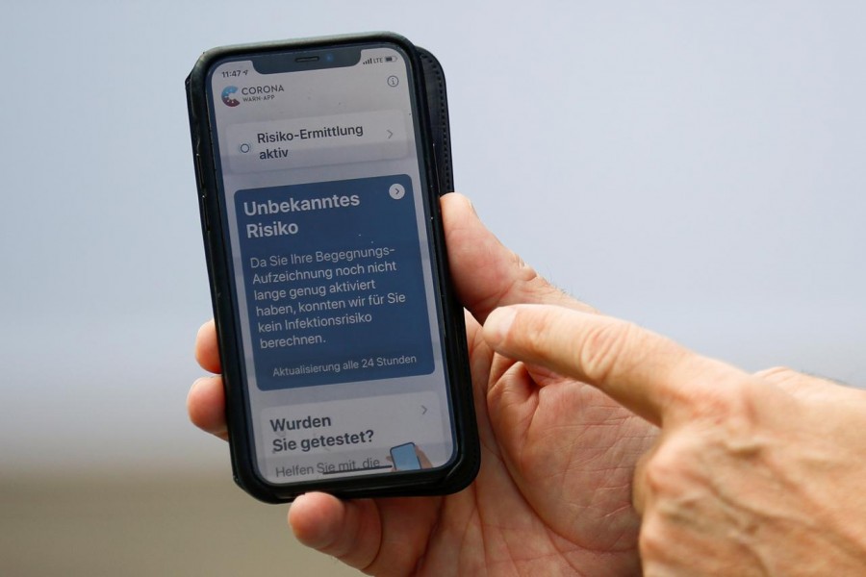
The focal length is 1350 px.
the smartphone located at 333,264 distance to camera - 44.0 cm
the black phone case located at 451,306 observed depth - 44.3 cm
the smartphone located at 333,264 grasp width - 7.7 cm
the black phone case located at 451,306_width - 7.7 cm
